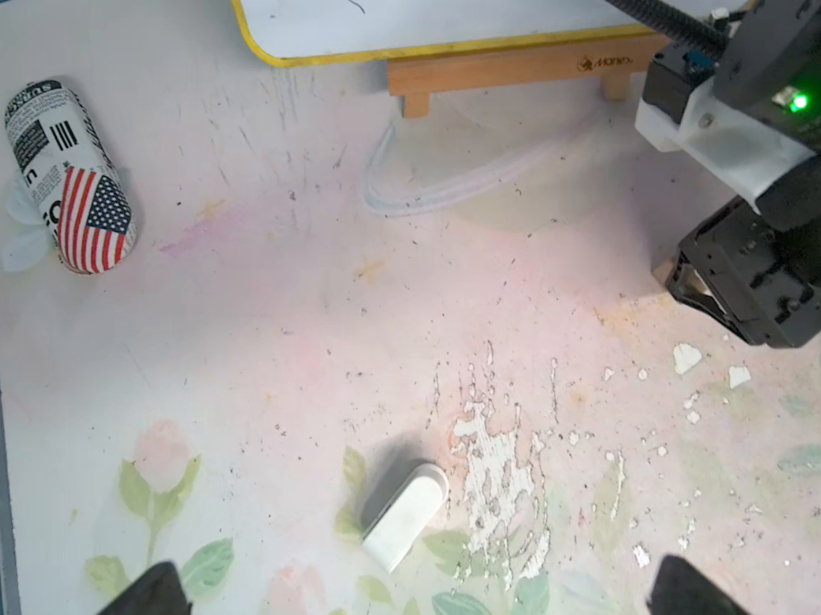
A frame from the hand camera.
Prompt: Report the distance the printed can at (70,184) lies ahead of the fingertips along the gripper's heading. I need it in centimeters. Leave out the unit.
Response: 28.6

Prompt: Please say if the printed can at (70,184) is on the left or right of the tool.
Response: left

